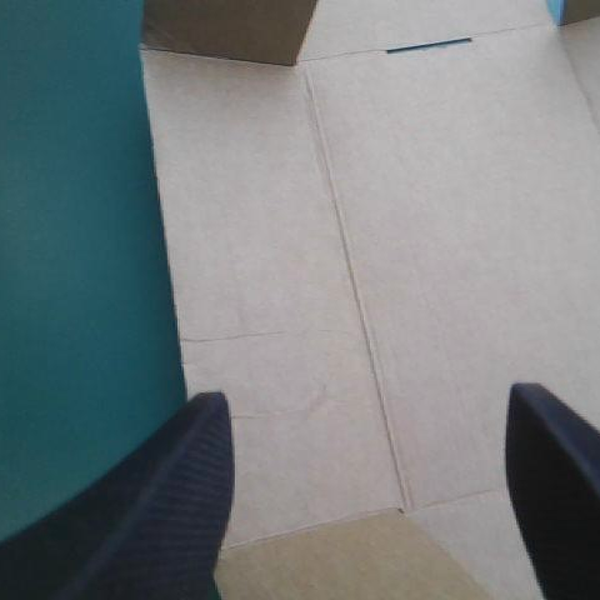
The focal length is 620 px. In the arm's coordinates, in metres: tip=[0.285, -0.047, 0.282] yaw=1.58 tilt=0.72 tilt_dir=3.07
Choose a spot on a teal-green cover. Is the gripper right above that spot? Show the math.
Teal-green cover: at (74, 363)
Spot straight below the gripper: (342, 471)
Offset right in the image ≈ -0.138 m
Offset up in the image ≈ 0.058 m
Image right, in the arm's axes = (cos(yaw), sin(yaw)) = (cos(1.58), sin(1.58)) = (-0.009, 1.000)
Image up, in the arm's axes = (-sin(yaw), cos(yaw)) = (-1.000, -0.009)
Move = offset right · image right + offset up · image up = -0.138 · (-0.009, 1.000) + 0.058 · (-1.000, -0.009) = (-0.057, -0.139) m
New position = tip + move = (0.285, -0.047) + (-0.057, -0.139) = (0.228, -0.186) m
Distance to move = √((-0.057)² + (-0.139)²) = 0.150 m
Lined up (within 0.02 m)? 0.150 ≥ 0.02, so no
